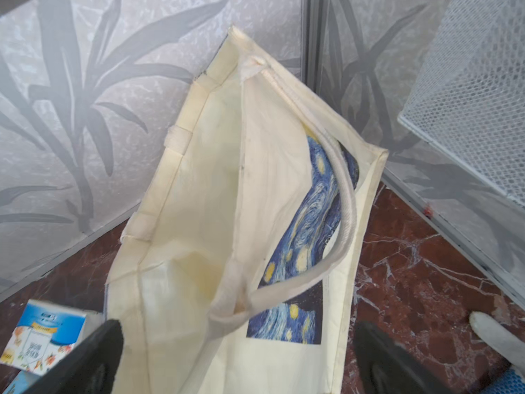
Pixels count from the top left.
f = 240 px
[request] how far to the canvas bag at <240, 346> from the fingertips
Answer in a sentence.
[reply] I estimate 100 millimetres.
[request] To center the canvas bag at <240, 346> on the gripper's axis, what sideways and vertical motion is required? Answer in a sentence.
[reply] The gripper should go 2 millimetres to the right and 87 millimetres down.
